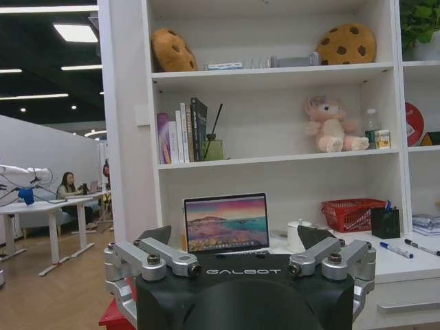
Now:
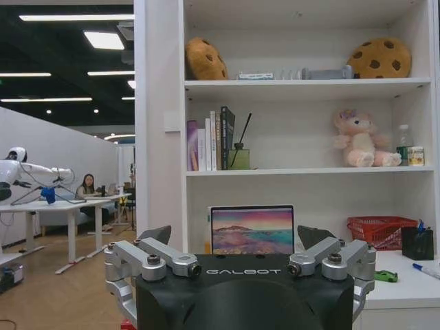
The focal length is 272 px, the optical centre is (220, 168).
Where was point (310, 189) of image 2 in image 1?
[284, 176]
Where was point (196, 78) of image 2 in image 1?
[163, 69]
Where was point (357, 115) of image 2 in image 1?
[327, 102]
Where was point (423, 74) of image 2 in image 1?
[386, 59]
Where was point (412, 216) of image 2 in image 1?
[380, 197]
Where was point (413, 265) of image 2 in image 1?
[380, 243]
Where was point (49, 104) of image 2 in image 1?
[22, 101]
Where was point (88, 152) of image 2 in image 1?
[67, 150]
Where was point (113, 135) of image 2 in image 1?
[93, 131]
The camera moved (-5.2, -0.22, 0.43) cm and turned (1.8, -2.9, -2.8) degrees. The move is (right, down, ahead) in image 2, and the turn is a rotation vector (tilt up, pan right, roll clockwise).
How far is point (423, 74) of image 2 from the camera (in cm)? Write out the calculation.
In image 1: (386, 59)
Lens distortion: small
Without the rotation = (386, 59) rotated by (-1.8, 2.9, 2.8) degrees = (409, 74)
Disparity in x = 409 − 423 = -14 px
Pixels from centre = 409 − 220 = 189 px
Depth = (focal length × move right − pixels from centre × move ahead) / disparity = (272 × (-5.2) − 189 × 0.43) / (-14) = (-1414.4 − 81.27) / (-14) = -1495.67 / (-14) = 106.8 cm
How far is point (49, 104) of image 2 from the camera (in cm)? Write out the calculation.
In image 1: (22, 101)
Lens distortion: small
Without the rotation = (22, 101) rotated by (-1.8, 2.9, 2.8) degrees = (47, 103)
Disparity in x = 47 − 49 = -2 px, too small to triangulate
Depth by eye ≈ 595.4 cm
